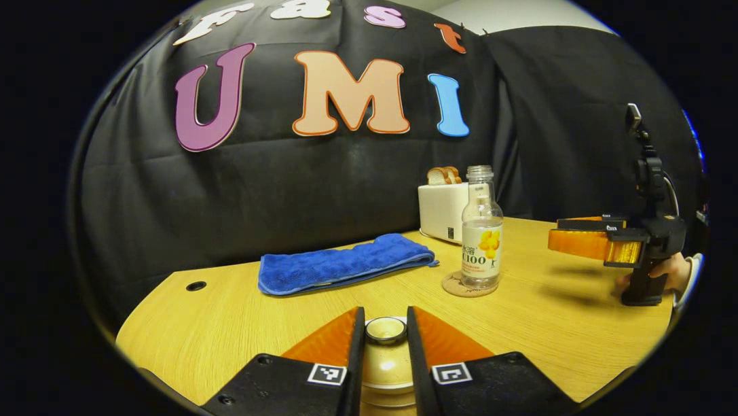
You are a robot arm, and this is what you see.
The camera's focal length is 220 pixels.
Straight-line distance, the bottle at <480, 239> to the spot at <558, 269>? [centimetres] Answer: 19.1 centimetres
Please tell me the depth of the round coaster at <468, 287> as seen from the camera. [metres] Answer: 0.280 metres
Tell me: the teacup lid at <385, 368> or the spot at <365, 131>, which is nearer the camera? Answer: The teacup lid at <385, 368>
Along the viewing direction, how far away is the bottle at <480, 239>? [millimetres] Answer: 268 millimetres
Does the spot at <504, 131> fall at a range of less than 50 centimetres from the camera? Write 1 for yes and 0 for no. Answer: 0
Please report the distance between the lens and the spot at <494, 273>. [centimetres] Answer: 26.8 centimetres
